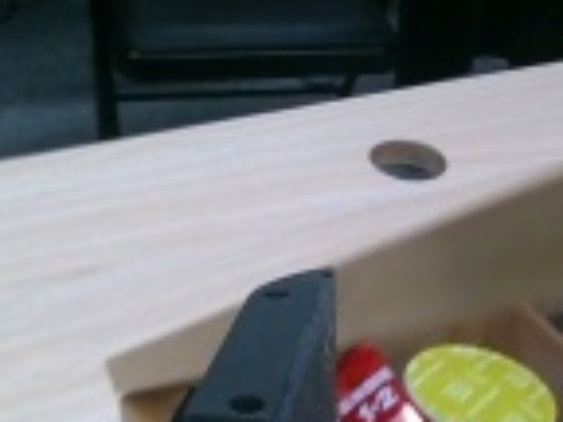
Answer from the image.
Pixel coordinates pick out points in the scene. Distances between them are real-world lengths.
- measured distance the point at <439, 404> to the point at <138, 357>: 9.5 cm
- depth reading for the point at <17, 1>: 231.8 cm
- shallower of the point at <439, 404> and the point at <189, 314>: The point at <439, 404>
- farther of the point at <138, 357> and the point at <146, 60>: The point at <146, 60>
- the point at <189, 306> distance to camera: 42.1 cm
- the point at <267, 185> depth: 51.5 cm
- Euclidean the point at <189, 314>–the point at <17, 1>: 207.3 cm
